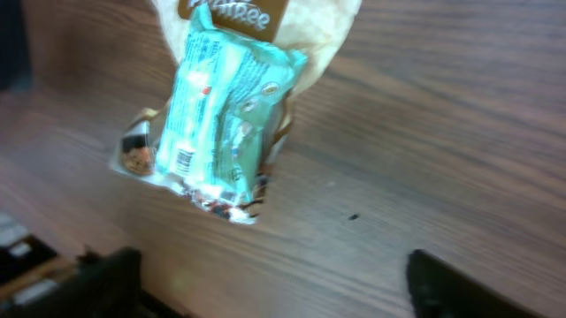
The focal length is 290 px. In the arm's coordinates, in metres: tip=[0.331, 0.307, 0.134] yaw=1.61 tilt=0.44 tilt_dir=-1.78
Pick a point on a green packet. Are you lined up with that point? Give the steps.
Green packet: pixel (236, 78)
Going straight down, the gripper lands at: (358, 151)
Error right in the image ≈ -0.066 m
Error up in the image ≈ 0.055 m
Image right, in the arm's axes = (cos(yaw), sin(yaw)) = (cos(1.61), sin(1.61)) = (-0.039, 0.999)
Image up, in the arm's axes = (-sin(yaw), cos(yaw)) = (-0.999, -0.039)
Move = error right × image right + error up × image up = -0.066 × (-0.039, 0.999) + 0.055 × (-0.999, -0.039) = (-0.052, -0.068) m
Goal = tip + move = (0.331, 0.307) + (-0.052, -0.068) = (0.279, 0.239) m
Length of the move = √((-0.052)² + (-0.068)²) = 0.086 m
Lined up (within 0.02 m)? 0.086 ≥ 0.02, so no
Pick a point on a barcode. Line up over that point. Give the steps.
Barcode: pixel (183, 155)
Going straight down, the gripper lands at: (358, 151)
Error right in the image ≈ -0.108 m
Error up in the image ≈ 0.002 m
Image right, in the arm's axes = (cos(yaw), sin(yaw)) = (cos(1.61), sin(1.61)) = (-0.039, 0.999)
Image up, in the arm's axes = (-sin(yaw), cos(yaw)) = (-0.999, -0.039)
Move = error right × image right + error up × image up = -0.108 × (-0.039, 0.999) + 0.002 × (-0.999, -0.039) = (0.002, -0.108) m
Goal = tip + move = (0.331, 0.307) + (0.002, -0.108) = (0.333, 0.199) m
Length of the move = √(0.002² + (-0.108)²) = 0.108 m
Lined up already (within 0.02 m)? 0.108 ≥ 0.02, so no
